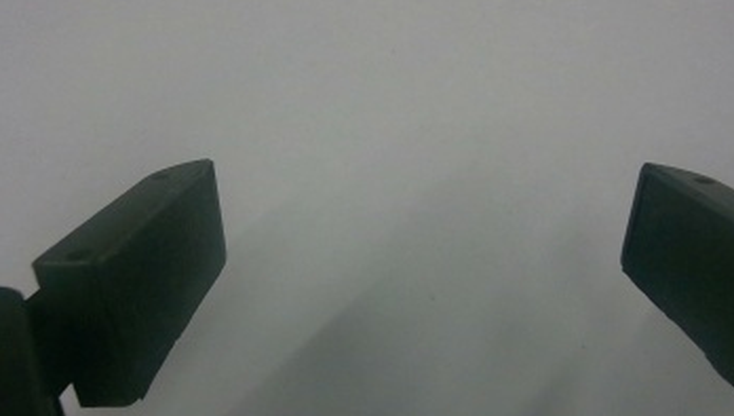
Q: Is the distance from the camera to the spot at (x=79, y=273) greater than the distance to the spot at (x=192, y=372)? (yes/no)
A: no
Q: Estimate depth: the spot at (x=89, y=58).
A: 20.4 cm
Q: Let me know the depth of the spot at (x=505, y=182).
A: 14.0 cm
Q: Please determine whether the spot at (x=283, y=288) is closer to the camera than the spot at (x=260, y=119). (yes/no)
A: yes
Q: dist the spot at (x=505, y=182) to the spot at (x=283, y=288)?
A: 7.3 cm
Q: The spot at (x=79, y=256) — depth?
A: 6.4 cm
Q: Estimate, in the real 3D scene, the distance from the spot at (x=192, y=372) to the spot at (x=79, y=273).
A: 6.5 cm
